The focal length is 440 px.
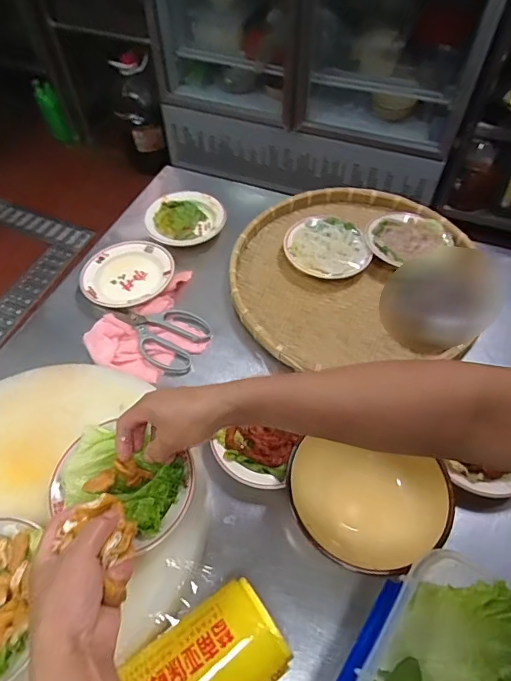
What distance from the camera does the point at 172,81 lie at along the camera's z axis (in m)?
1.635

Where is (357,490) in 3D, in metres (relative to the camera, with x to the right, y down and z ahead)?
(0.113, 0.166, 0.492)

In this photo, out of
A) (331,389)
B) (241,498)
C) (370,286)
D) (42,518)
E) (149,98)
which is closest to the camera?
(331,389)

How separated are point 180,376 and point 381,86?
1425mm

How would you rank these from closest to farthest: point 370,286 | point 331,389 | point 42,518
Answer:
point 331,389, point 42,518, point 370,286

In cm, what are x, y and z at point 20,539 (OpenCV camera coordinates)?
(-22.9, 19.3, 43.1)

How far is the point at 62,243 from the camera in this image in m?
1.819

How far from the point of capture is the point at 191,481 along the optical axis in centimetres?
47.4

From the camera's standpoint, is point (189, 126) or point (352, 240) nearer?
point (352, 240)

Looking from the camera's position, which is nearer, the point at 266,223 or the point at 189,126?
the point at 266,223

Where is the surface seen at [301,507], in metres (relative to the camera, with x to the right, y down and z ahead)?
(0.051, 0.186, 0.493)

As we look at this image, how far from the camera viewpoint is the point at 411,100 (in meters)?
1.611

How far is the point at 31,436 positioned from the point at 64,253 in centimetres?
146.1

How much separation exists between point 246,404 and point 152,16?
53.31 inches

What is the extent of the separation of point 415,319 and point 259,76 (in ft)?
4.366

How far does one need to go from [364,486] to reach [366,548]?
0.063 meters

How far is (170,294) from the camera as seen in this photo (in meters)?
0.717

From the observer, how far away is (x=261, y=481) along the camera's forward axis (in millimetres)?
537

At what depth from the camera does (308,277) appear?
73.4 centimetres

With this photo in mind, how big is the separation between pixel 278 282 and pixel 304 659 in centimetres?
51.2

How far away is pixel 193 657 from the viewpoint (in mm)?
383

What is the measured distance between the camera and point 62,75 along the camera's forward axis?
5.479ft

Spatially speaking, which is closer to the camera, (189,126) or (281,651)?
(281,651)
